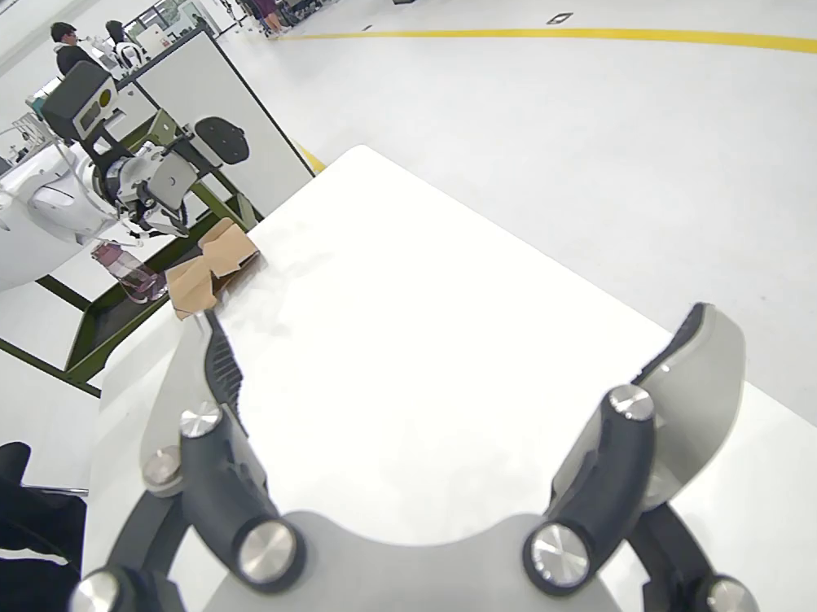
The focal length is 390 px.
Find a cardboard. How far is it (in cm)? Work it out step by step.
Pixel: (195, 282)
Opposite edges: (173, 305), (245, 235)
Apparent size = sqrt((245 - 173)**2 + (305 - 235)**2) = 100 px
True size ~ 15.1 cm
Distance = focal length * true size / apparent size = 390 * 15.1 / 100 = 58.9 cm
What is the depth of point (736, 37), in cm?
145.3
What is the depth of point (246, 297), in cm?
54.9
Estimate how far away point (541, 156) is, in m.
1.471
